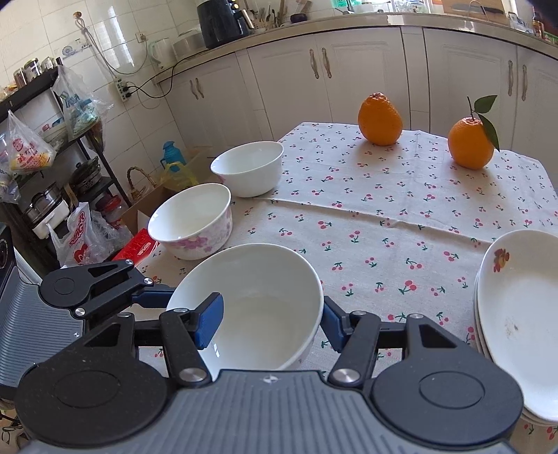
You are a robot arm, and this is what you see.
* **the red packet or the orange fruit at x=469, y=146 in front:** The orange fruit
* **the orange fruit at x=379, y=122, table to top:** 0.08 m
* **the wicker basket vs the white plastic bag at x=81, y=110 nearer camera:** The white plastic bag
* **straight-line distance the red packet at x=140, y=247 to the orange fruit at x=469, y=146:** 0.75 m
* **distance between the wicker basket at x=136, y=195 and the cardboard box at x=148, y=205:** 0.26 m
